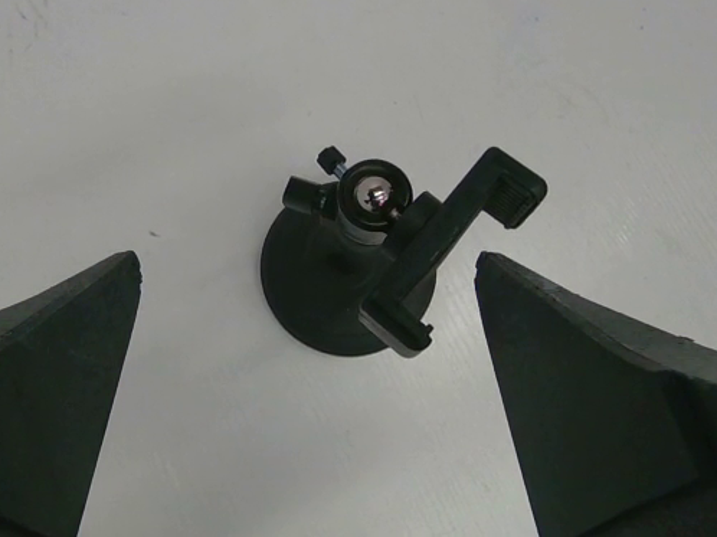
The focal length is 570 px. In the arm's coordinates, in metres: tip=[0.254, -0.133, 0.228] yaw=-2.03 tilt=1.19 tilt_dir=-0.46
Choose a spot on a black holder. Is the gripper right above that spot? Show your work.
Black holder: pixel (343, 300)
Going straight down, the gripper lands at: (314, 329)
Error right in the picture ~ 0.017 m
Error up in the picture ~ 0.017 m
Picture right, in the arm's axes = (cos(yaw), sin(yaw)) = (cos(-2.03), sin(-2.03)) = (-0.443, -0.896)
Picture up, in the arm's axes = (-sin(yaw), cos(yaw)) = (0.896, -0.443)
Move = error right * picture right + error up * picture up = 0.017 * (-0.443, -0.896) + 0.017 * (0.896, -0.443) = (0.008, -0.023) m
Target = tip + move = (0.254, -0.133) + (0.008, -0.023) = (0.262, -0.156) m
Length of the move = sqrt(0.008**2 + (-0.023)**2) = 0.024 m
Lined up (within 0.02 m)? 0.024 >= 0.02, so no
